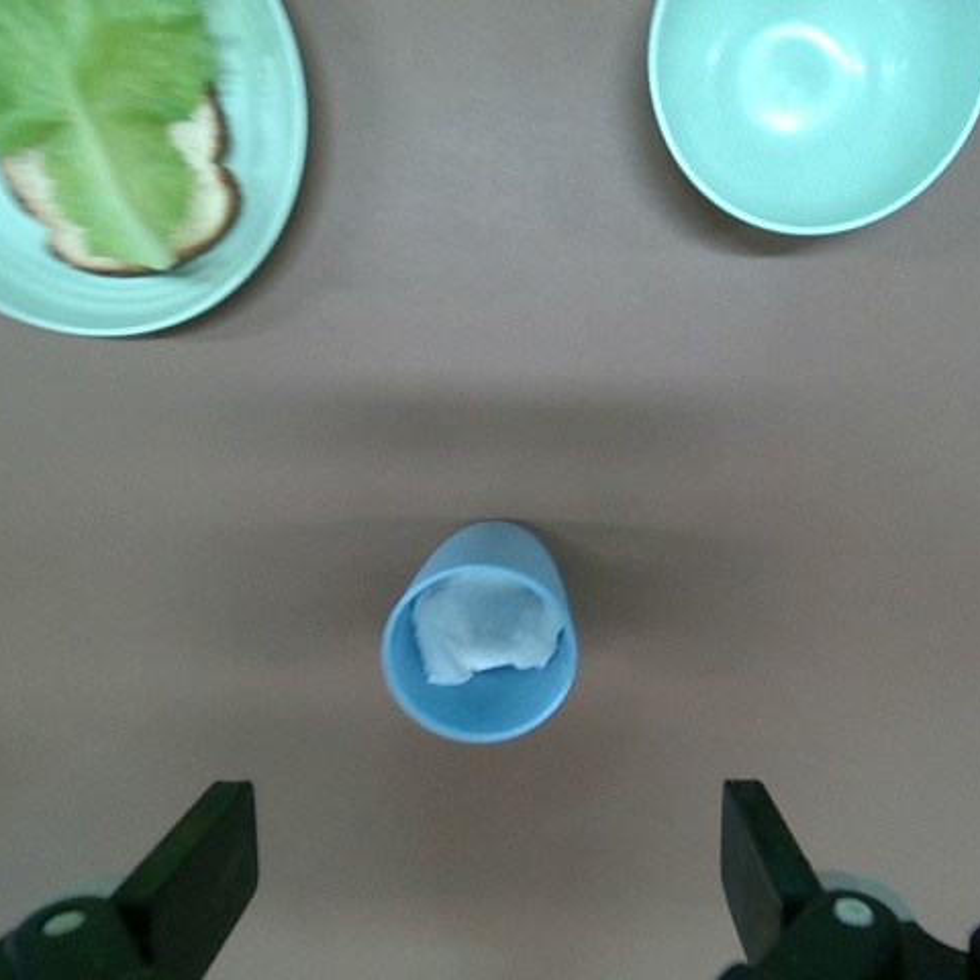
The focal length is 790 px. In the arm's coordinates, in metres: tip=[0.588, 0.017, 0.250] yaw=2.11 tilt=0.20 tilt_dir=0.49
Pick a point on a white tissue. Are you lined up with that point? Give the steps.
White tissue: at (478, 621)
Spot straight below the gripper: (524, 478)
Gap right in the image: about -0.021 m
Gap up in the image: about -0.053 m
Image right, in the arm's axes = (cos(yaw), sin(yaw)) = (cos(2.11), sin(2.11)) = (-0.513, 0.858)
Image up, in the arm's axes = (-sin(yaw), cos(yaw)) = (-0.858, -0.513)
Move = gap right * image right + gap up * image up = -0.021 * (-0.513, 0.858) + (-0.053) * (-0.858, -0.513) = (0.056, 0.009) m
New position = tip + move = (0.588, 0.017) + (0.056, 0.009) = (0.644, 0.026) m
Distance to move = sqrt(0.056^2 + 0.009^2) = 0.057 m
Lined up (within 0.02 m)? 0.057 >= 0.02, so no
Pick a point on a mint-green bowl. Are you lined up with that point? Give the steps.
Mint-green bowl: at (809, 113)
Spot straight below the gripper: (524, 478)
Gap right in the image: about 0.132 m
Gap up in the image: about 0.167 m
Image right, in the arm's axes = (cos(yaw), sin(yaw)) = (cos(2.11), sin(2.11)) = (-0.513, 0.858)
Image up, in the arm's axes = (-sin(yaw), cos(yaw)) = (-0.858, -0.513)
Move = gap right * image right + gap up * image up = 0.132 * (-0.513, 0.858) + 0.167 * (-0.858, -0.513) = (-0.211, 0.028) m
New position = tip + move = (0.588, 0.017) + (-0.211, 0.028) = (0.377, 0.045) m
Distance to move = sqrt((-0.211)^2 + 0.028^2) = 0.213 m
Lined up (within 0.02 m)? 0.213 >= 0.02, so no
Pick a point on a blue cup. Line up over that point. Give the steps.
Blue cup: at (497, 705)
Spot straight below the gripper: (524, 478)
Gap right in the image: about -0.013 m
Gap up in the image: about -0.083 m
Image right, in the arm's axes = (cos(yaw), sin(yaw)) = (cos(2.11), sin(2.11)) = (-0.513, 0.858)
Image up, in the arm's axes = (-sin(yaw), cos(yaw)) = (-0.858, -0.513)
Move = gap right * image right + gap up * image up = -0.013 * (-0.513, 0.858) + (-0.083) * (-0.858, -0.513) = (0.078, 0.031) m
New position = tip + move = (0.588, 0.017) + (0.078, 0.031) = (0.666, 0.048) m
Distance to move = sqrt(0.078^2 + 0.031^2) = 0.084 m
Lined up before the move (within 0.02 m)? 0.084 >= 0.02, so no
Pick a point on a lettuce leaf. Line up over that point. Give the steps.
Lettuce leaf: at (82, 82)
Spot straight below the gripper: (524, 478)
Gap right in the image: about -0.177 m
Gap up in the image: about 0.183 m
Image right, in the arm's axes = (cos(yaw), sin(yaw)) = (cos(2.11), sin(2.11)) = (-0.513, 0.858)
Image up, in the arm's axes = (-sin(yaw), cos(yaw)) = (-0.858, -0.513)
Move = gap right * image right + gap up * image up = -0.177 * (-0.513, 0.858) + 0.183 * (-0.858, -0.513) = (-0.066, -0.246) m
New position = tip + move = (0.588, 0.017) + (-0.066, -0.246) = (0.522, -0.229) m
Distance to move = sqrt((-0.066)^2 + (-0.246)^2) = 0.255 m
Lined up before the move (within 0.02 m)? 0.255 >= 0.02, so no
